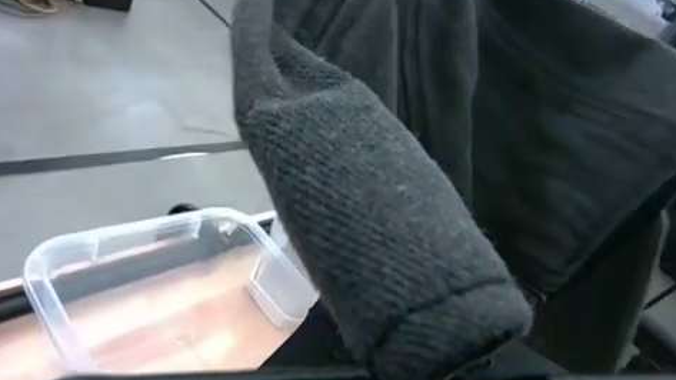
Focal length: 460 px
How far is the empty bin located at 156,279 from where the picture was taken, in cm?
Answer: 51.3 centimetres
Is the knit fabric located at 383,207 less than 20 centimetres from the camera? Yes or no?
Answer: yes
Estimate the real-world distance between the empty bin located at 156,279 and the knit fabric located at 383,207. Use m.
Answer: 0.497 metres
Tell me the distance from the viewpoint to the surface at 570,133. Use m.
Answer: 0.171 metres
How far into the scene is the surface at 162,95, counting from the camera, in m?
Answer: 2.574 metres
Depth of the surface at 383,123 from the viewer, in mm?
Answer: 82 millimetres
